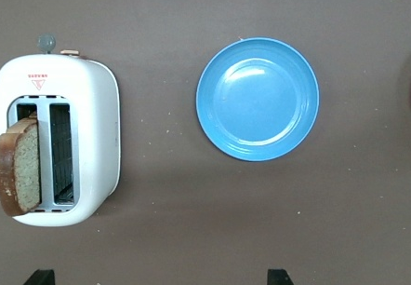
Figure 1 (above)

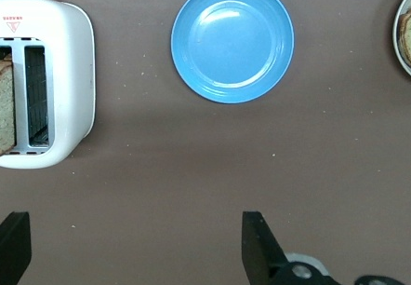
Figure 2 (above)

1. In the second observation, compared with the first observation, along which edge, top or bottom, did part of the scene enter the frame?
bottom
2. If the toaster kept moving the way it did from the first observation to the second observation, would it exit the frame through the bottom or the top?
the top
